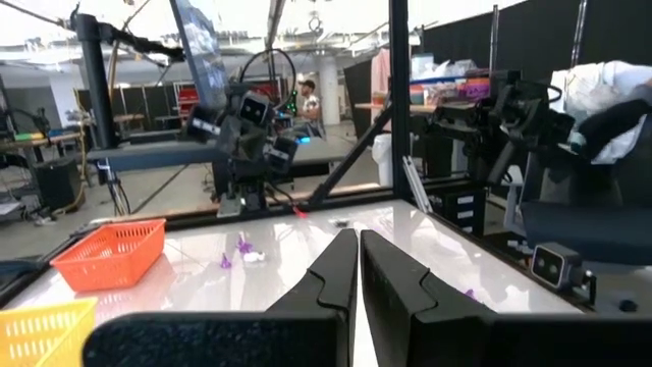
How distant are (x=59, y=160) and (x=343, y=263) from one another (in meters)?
4.582

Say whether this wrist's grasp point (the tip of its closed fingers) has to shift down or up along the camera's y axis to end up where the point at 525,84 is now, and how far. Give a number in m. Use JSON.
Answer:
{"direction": "up", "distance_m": 0.244}

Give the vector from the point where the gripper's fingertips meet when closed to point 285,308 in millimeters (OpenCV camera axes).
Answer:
(-18, 3, -51)

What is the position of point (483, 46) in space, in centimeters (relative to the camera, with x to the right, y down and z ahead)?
(139.1, -126.8, 295.0)

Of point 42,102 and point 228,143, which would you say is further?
point 42,102

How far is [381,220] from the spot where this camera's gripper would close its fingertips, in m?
0.585

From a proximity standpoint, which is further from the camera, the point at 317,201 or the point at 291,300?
the point at 317,201

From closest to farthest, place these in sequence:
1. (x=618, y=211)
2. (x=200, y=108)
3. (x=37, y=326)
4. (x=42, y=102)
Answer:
(x=37, y=326)
(x=200, y=108)
(x=618, y=211)
(x=42, y=102)

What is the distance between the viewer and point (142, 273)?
1.710 ft

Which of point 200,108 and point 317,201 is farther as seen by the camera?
point 317,201

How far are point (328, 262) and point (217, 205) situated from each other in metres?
0.783

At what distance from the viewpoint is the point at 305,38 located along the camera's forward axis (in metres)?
4.153

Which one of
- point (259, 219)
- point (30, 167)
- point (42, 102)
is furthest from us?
point (42, 102)

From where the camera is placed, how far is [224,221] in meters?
0.732

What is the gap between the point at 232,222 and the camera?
736mm

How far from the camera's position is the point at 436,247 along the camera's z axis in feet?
1.812

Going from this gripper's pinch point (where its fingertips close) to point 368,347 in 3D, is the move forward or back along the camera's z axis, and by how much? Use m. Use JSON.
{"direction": "forward", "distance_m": 0.234}

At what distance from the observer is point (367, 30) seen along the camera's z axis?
4.140 m

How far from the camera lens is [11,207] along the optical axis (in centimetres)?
345.3

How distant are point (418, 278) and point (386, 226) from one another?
0.589 meters

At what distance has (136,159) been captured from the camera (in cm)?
103.3

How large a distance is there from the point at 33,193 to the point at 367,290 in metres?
4.802

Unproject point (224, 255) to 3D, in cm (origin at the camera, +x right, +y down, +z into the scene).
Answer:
(-17.8, 11.6, 56.4)

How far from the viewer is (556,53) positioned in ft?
7.689

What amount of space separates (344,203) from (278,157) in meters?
0.246

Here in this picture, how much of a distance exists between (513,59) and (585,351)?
10.580 feet

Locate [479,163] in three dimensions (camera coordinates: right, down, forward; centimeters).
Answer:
(40.1, -6.3, 87.8)
